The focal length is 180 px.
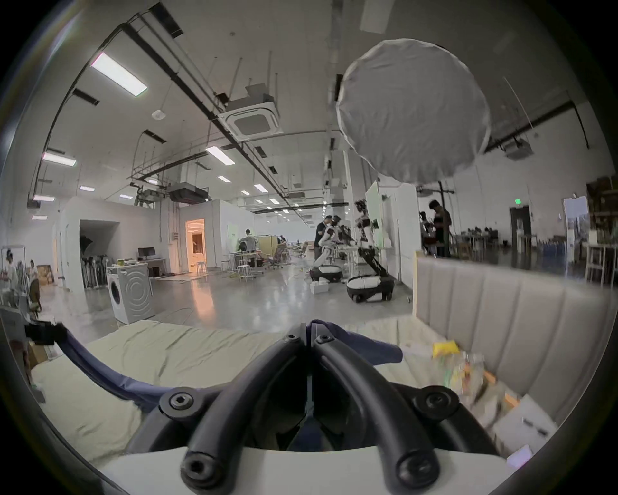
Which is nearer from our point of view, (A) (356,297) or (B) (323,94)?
(A) (356,297)

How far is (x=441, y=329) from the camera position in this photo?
2.083 ft

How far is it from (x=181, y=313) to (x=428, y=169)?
3.528 metres

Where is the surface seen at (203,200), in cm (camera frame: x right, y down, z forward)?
(-450.8, -198.4, 677.6)

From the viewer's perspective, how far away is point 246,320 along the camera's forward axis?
229.1cm

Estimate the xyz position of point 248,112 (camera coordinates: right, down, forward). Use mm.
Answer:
(-1043, -2331, 2488)

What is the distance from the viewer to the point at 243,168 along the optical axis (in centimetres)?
702.9

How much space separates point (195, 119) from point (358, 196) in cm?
596.7

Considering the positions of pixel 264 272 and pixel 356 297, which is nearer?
pixel 356 297

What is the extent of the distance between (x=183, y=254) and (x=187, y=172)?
3471 mm

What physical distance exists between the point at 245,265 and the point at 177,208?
470.2 centimetres

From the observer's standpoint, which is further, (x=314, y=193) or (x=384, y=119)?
(x=314, y=193)

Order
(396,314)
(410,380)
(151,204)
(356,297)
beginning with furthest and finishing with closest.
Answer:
(151,204) → (356,297) → (396,314) → (410,380)

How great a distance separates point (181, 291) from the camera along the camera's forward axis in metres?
3.941

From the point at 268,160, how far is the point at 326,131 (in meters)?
3.070

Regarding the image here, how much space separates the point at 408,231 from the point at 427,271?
2162mm

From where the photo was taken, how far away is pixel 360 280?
261.0 centimetres

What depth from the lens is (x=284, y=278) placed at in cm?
511.1

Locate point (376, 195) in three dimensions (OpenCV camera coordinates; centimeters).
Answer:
(143.9, -112.5, 365.0)

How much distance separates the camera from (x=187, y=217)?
6696mm

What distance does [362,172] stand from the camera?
5778mm

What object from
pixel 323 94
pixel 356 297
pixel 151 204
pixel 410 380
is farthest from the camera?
pixel 151 204

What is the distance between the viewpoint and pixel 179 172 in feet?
19.900
